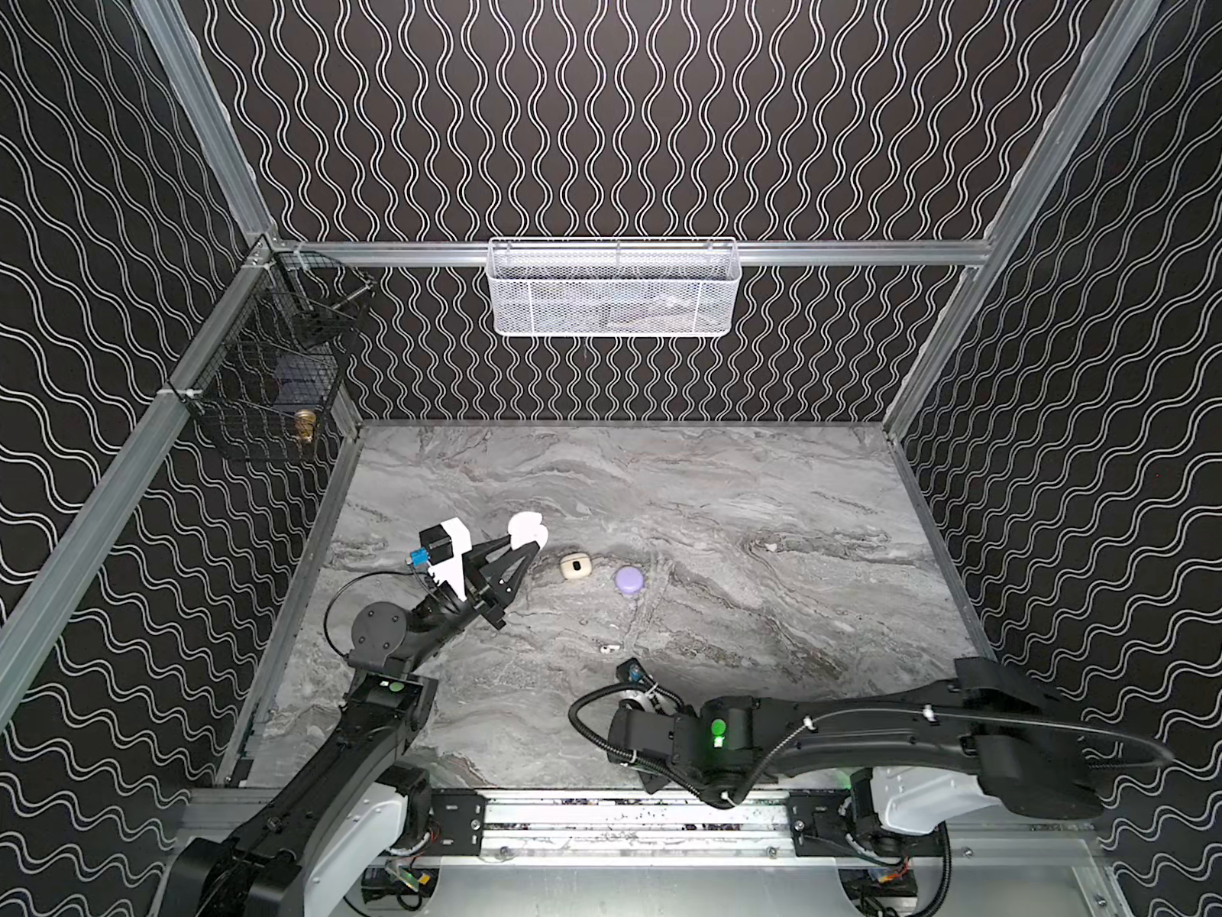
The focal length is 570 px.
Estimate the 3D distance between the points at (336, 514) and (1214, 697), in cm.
125.7
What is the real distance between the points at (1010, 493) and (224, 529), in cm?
121.6
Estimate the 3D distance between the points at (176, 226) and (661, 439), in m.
0.86
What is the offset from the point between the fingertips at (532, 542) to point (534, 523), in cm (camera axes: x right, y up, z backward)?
0.2, 2.3, 0.4
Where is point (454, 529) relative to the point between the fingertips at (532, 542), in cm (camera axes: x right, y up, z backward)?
-7.5, 2.2, 8.8
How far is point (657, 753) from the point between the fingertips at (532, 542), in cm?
27.5
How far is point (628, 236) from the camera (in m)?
0.95
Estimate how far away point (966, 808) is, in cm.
53.6
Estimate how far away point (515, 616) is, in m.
0.96
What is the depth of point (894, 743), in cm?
46.6
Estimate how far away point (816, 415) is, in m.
1.26
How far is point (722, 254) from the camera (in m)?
0.93
